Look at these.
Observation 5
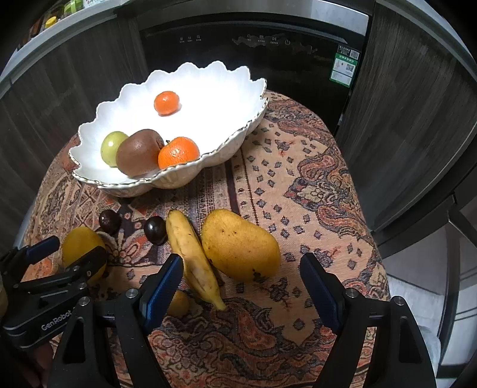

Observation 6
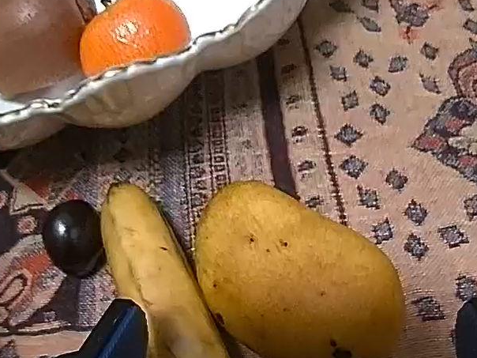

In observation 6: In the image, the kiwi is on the left.
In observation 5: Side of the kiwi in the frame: left.
